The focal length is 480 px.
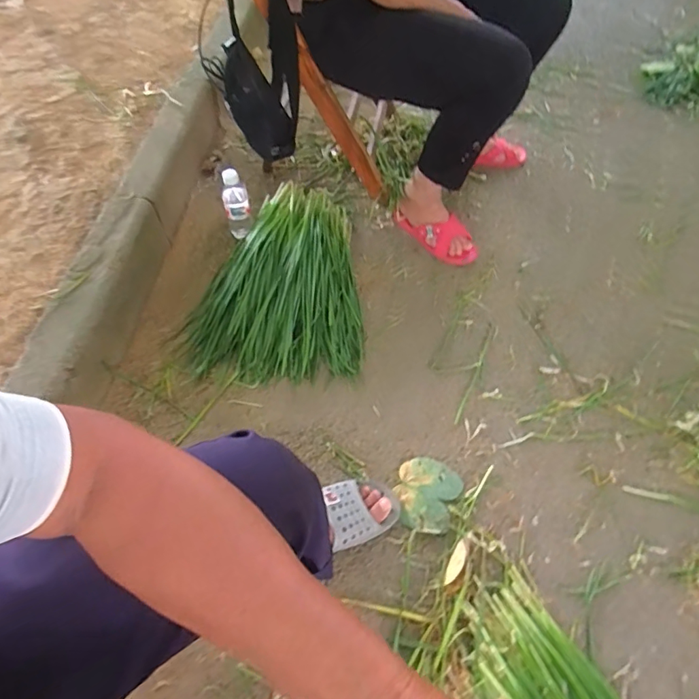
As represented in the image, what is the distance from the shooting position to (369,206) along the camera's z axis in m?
1.212

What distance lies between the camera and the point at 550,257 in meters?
1.134

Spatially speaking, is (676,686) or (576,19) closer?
(676,686)

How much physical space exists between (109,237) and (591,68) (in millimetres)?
1611

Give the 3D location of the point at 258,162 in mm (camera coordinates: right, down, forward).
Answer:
(-257, -527, 1346)

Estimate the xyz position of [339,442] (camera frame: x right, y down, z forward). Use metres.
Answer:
(-0.018, 0.173, 0.883)

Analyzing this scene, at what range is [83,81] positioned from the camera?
1356 mm

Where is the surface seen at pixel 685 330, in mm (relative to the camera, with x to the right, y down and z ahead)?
(717, -41, 1021)

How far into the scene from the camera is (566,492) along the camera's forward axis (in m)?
0.830

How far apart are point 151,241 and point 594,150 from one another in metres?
1.212

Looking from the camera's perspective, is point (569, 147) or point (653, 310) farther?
point (569, 147)

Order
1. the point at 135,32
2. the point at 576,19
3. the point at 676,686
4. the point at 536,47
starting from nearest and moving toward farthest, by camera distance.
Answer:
the point at 676,686, the point at 536,47, the point at 135,32, the point at 576,19

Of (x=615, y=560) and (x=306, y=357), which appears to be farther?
(x=306, y=357)

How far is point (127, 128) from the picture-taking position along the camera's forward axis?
121.6cm

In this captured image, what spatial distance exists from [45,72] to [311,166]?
804mm

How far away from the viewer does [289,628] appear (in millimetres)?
253

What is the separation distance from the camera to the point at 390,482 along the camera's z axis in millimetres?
839

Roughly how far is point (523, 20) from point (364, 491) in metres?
0.988

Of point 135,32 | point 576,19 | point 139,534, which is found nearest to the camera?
point 139,534

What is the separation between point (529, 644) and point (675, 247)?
971 millimetres

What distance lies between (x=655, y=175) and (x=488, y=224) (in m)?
0.529

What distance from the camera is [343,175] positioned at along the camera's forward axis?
1.273m

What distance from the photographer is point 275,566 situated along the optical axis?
266 mm
